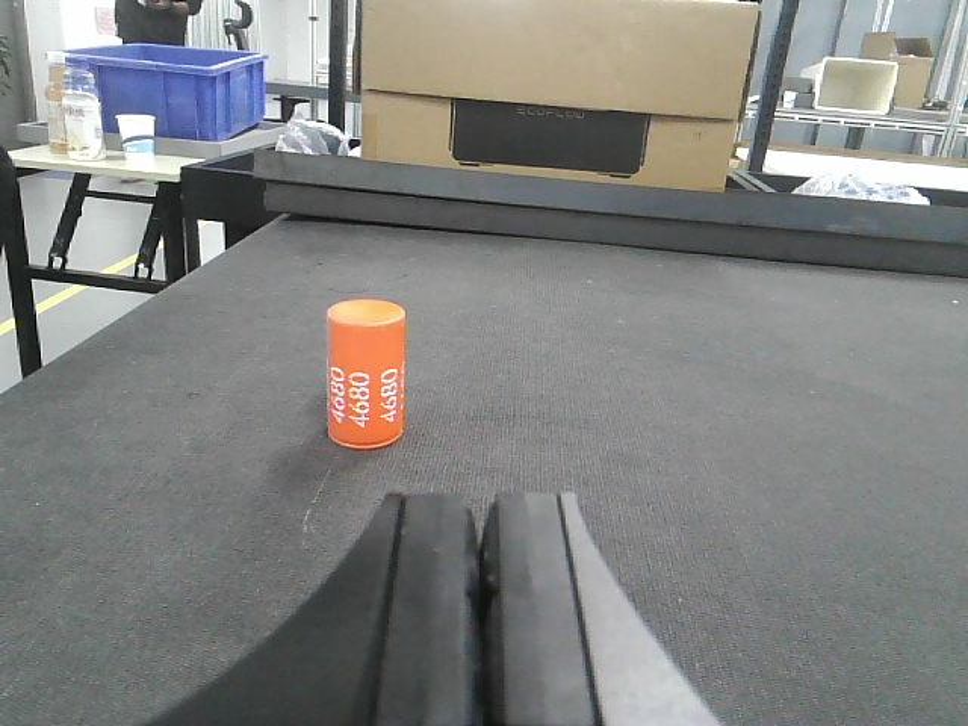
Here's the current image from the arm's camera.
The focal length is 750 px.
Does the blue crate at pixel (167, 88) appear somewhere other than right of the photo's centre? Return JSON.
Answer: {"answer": "yes"}
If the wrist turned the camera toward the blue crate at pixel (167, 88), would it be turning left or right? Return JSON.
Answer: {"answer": "left"}
